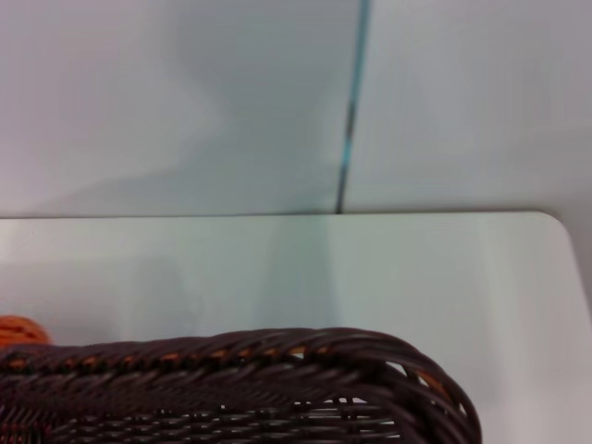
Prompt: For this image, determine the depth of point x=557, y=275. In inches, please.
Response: 20 in.

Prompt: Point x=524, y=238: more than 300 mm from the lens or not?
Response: Yes.

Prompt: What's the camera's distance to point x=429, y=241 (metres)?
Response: 0.54 m.

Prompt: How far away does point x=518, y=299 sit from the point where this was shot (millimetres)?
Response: 502 mm.

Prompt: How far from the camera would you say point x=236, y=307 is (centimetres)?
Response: 51 cm.

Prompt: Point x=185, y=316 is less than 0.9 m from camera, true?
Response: Yes.

